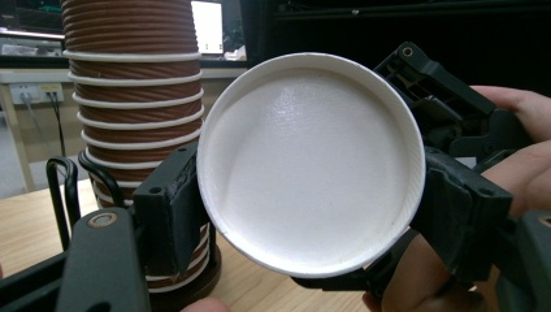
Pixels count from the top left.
- point (x=183, y=30) z distance from camera: 18.3 cm.
- point (x=13, y=42) z distance from camera: 132.3 cm.
- point (x=138, y=221) z distance from camera: 7.3 cm.
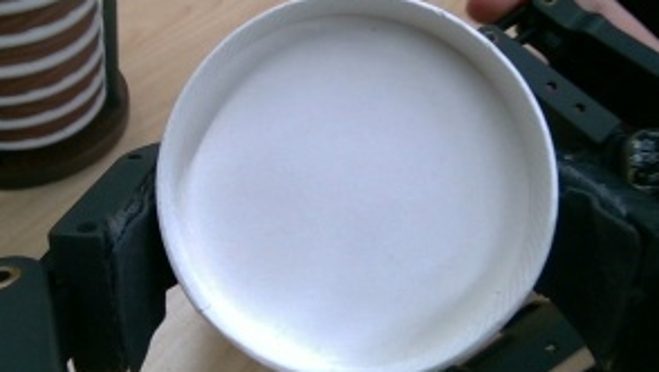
- point (x=424, y=191) z distance from camera: 8.7 cm.
- point (x=498, y=292) z distance from camera: 8.1 cm.
- point (x=301, y=173) z distance from camera: 8.8 cm.
